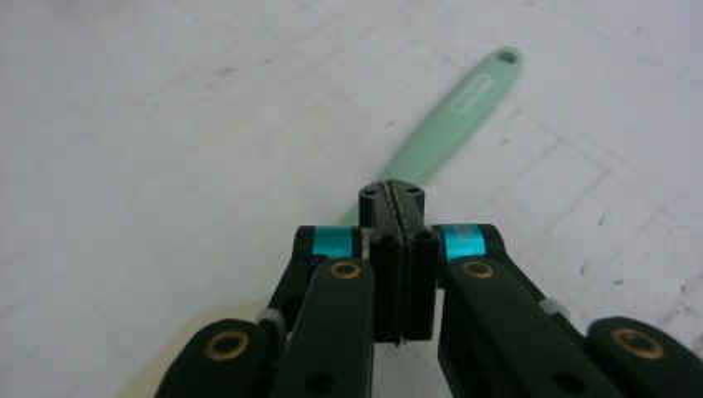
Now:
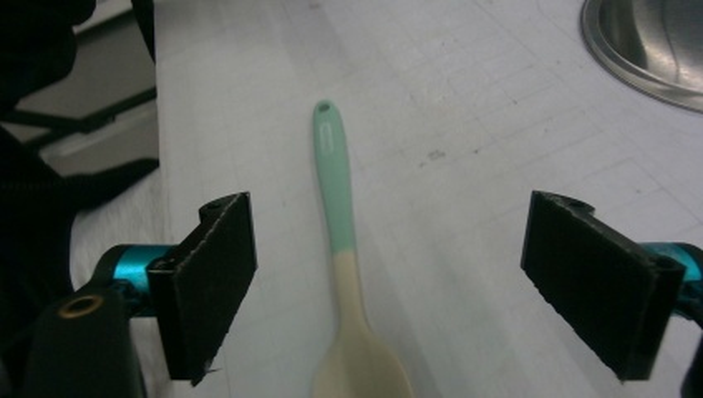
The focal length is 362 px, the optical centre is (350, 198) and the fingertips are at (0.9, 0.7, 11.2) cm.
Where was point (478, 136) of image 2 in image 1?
[269, 45]
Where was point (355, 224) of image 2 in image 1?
[134, 165]
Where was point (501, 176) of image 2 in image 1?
[296, 79]
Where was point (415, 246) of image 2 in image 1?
[206, 171]
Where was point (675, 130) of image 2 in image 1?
[452, 8]
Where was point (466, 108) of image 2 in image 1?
[256, 20]
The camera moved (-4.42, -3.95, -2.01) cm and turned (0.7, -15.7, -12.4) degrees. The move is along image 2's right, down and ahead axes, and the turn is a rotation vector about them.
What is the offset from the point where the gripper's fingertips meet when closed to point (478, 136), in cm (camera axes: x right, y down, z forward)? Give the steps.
In image 1: (269, 45)
Lens distortion: small
Corrected for the turn = (269, 45) rotated by (-0.7, 15.7, 12.4) degrees = (402, 49)
Disparity in y = 49 - 136 = -87 px
Pixels from centre = 49 - 198 = -149 px
Depth = (focal length * move down - pixels from centre * move ahead) / disparity = (362 * (-3.95) - (-149) * (-2.01)) / (-87) = (-1429.9 - 299.49) / (-87) = -1729.39 / (-87) = 19.9 cm
Right of the camera = (x - centre x) * depth / focal length = (478 - 350) * 19.9 / 362 = 7.0 cm
Down from the camera = (y - centre y) * depth / focal length = (136 - 198) * 19.9 / 362 = -3.4 cm
Offset = (right, down, depth) - fingertips = (7.0, -3.4, 19.9) - (0.9, 0.7, 11.2) = (6.1, -4.1, 8.7) cm
Between the fingers? no
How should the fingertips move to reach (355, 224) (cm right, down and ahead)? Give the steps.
In image 1: (134, 165)
Lens distortion: small
Corrected for the turn = (134, 165) rotated by (-0.7, 15.7, 12.4) degrees = (262, 142)
Disparity in x = 262 - 355 = -93 px
Pixels from centre = 262 - 350 = -88 px
Depth = (focal length * move right - pixels from centre * move ahead) / disparity = (362 * (-4.42) - (-88) * (-2.01)) / (-93) = (-1600.04 - 176.88) / (-93) = -1776.92 / (-93) = 19.1 cm
Right of the camera = (x - centre x) * depth / focal length = (355 - 350) * 19.1 / 362 = 0.3 cm
Down from the camera = (y - centre y) * depth / focal length = (224 - 198) * 19.1 / 362 = 1.4 cm
Offset = (right, down, depth) - fingertips = (0.3, 1.4, 19.1) - (0.9, 0.7, 11.2) = (-0.6, 0.7, 7.9) cm
Between the fingers? no
